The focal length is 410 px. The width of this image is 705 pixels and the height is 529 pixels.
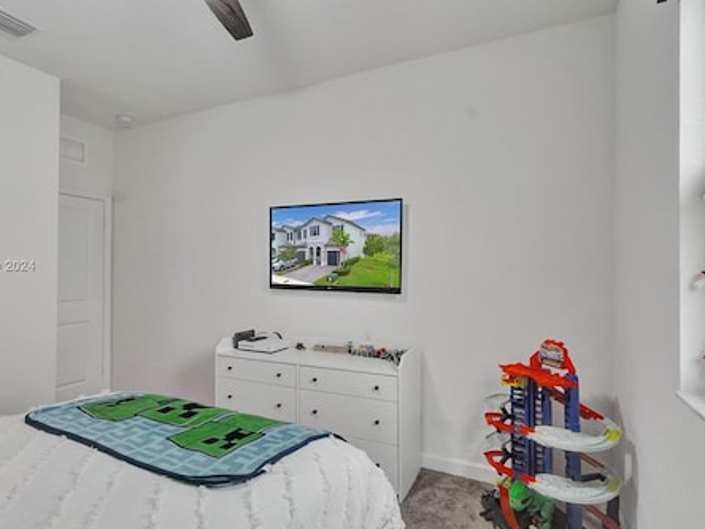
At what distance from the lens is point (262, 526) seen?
3.40 feet

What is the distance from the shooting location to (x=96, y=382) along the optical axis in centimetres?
375

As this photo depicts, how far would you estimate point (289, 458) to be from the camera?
134 cm

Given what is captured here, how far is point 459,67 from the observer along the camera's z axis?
2.57 metres

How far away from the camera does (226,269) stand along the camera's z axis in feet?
11.0

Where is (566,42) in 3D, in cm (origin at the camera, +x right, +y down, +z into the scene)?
(119, -124, 232)

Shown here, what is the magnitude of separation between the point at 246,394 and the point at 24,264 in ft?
5.68

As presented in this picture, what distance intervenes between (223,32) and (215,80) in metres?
0.62

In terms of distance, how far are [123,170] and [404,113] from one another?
2787mm

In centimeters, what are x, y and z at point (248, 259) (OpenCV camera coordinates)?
(-84, -4, 326)

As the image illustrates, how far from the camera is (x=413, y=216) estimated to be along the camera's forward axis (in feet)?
8.79

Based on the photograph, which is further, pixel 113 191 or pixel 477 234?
pixel 113 191

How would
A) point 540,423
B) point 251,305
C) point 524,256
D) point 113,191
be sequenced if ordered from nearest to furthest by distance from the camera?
1. point 540,423
2. point 524,256
3. point 251,305
4. point 113,191

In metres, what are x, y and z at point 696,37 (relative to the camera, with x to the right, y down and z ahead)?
(1.04, -0.69, 1.27)

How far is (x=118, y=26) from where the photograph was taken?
2279 millimetres

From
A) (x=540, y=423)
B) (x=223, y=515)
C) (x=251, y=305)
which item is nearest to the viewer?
(x=223, y=515)

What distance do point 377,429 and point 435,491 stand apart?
499 mm

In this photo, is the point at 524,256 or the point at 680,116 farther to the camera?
the point at 524,256

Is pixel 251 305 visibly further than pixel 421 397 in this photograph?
Yes

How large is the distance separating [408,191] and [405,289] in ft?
2.13

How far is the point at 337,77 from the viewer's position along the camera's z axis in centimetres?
290

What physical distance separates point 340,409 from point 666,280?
5.58 ft

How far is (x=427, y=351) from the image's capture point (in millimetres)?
2625
